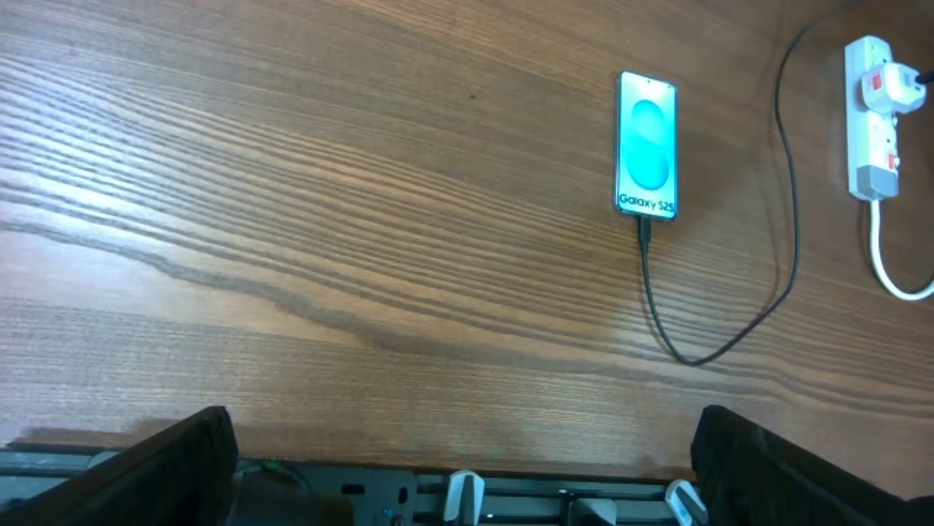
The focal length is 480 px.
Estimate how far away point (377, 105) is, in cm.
38.4
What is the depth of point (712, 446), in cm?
8.9
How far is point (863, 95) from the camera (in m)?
0.559
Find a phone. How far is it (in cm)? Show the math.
Position in the image: (647, 114)
Opposite edges: (646, 215), (650, 77)
Size in the image = sqrt((650 - 646)^2 + (215 - 77)^2) = 138 px
Actual size: about 14.2 cm
Distance from the camera = focal length * actual size / size in the image = 480 * 14.2 / 138 = 49.4 cm
